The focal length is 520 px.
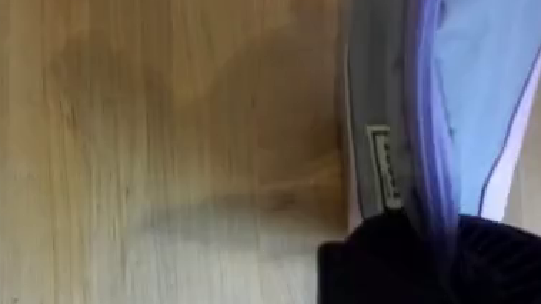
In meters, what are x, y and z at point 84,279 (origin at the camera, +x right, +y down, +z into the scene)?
(-0.099, 0.068, 0.281)

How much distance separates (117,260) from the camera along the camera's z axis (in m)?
0.281

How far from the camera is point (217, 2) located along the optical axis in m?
0.298

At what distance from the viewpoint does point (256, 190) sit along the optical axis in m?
0.279

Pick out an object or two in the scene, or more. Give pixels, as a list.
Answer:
- small grey label [384,169]
- fabric [480,59]

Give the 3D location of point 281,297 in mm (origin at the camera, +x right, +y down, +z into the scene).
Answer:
(6, 76, 268)

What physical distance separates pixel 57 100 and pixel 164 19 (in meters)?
0.074

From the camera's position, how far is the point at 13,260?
0.943ft

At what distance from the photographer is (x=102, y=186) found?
28.9 cm

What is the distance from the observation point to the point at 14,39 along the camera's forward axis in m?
0.308

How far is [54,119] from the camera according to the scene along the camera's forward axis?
0.298 metres

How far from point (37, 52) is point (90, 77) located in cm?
3.4

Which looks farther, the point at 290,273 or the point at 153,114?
the point at 153,114

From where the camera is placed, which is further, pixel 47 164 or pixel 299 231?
pixel 47 164

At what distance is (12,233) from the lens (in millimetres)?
290

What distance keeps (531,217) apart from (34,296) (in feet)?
0.874

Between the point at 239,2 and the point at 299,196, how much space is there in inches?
4.44

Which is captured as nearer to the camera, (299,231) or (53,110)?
(299,231)
